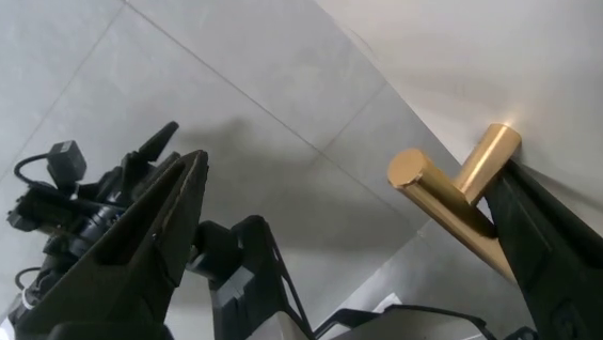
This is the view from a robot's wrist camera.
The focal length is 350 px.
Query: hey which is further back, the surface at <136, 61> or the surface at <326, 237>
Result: the surface at <326, 237>
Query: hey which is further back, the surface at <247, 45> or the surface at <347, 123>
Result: the surface at <347, 123>
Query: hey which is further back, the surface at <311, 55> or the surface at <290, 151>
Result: the surface at <290, 151>
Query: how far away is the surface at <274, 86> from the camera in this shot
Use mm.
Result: 570 mm
